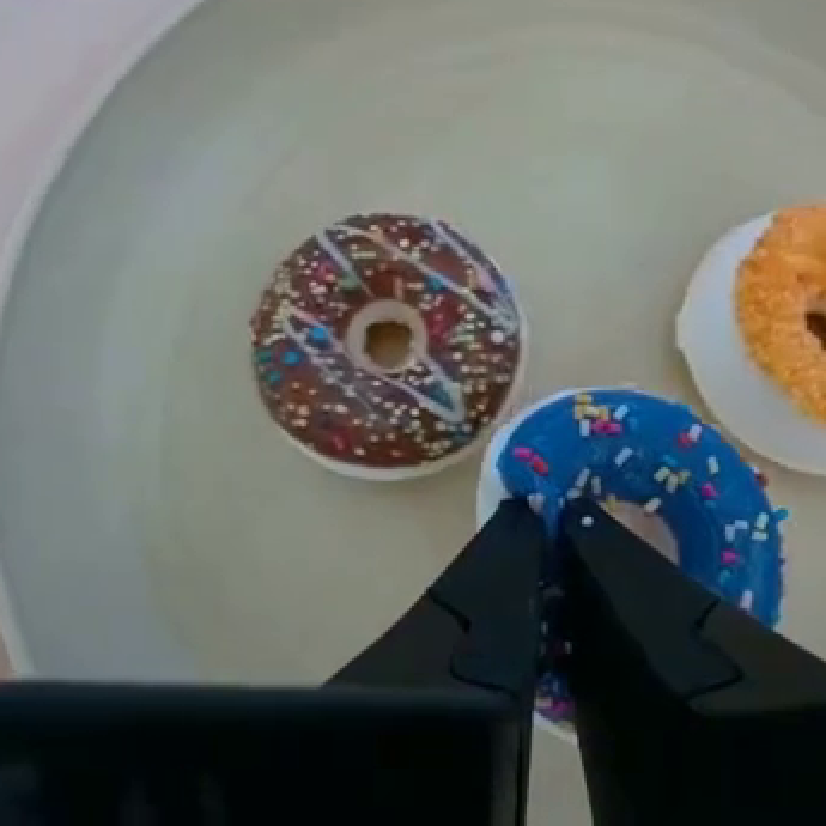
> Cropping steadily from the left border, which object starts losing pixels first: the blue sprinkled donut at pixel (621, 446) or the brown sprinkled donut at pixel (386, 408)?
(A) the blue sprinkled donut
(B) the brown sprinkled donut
B
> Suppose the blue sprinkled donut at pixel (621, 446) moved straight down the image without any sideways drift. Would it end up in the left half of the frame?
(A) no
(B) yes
A
